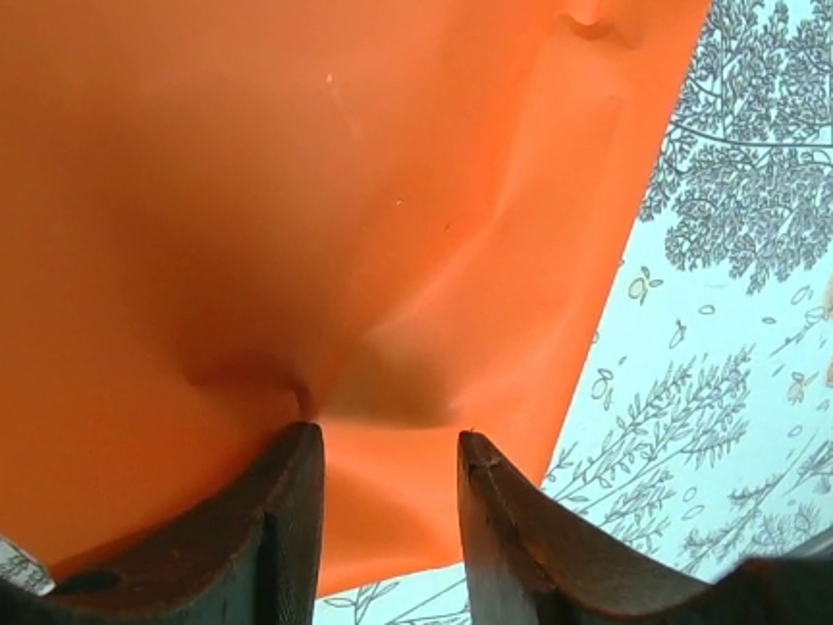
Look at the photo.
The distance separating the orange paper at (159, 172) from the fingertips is 67 mm.
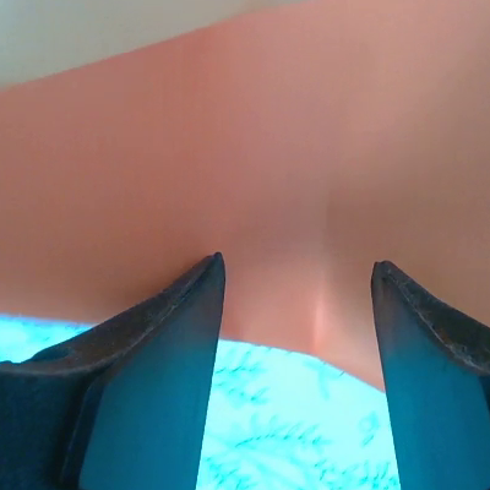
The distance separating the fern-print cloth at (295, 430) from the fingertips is 86 mm.
